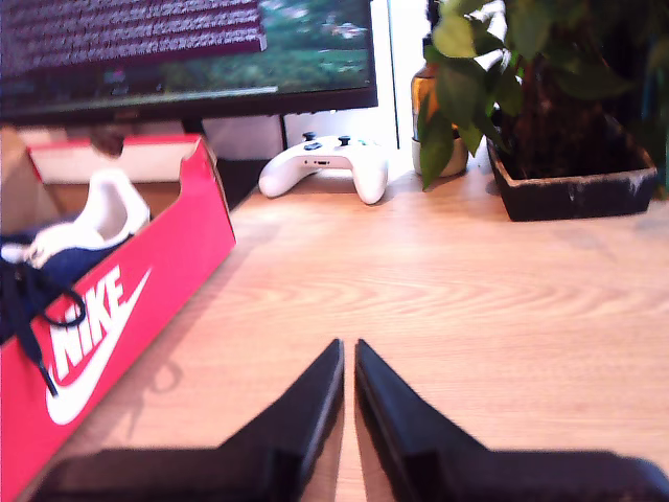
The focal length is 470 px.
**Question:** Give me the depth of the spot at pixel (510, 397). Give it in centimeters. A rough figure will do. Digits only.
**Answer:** 28

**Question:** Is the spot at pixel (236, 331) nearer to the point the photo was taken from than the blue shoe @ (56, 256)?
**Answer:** No

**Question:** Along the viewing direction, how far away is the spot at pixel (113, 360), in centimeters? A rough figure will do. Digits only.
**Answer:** 31

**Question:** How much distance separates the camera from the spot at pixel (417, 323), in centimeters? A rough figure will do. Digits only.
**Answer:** 34

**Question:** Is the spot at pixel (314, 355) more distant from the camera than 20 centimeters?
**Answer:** Yes

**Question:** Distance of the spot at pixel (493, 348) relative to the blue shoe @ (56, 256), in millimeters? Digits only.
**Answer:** 292

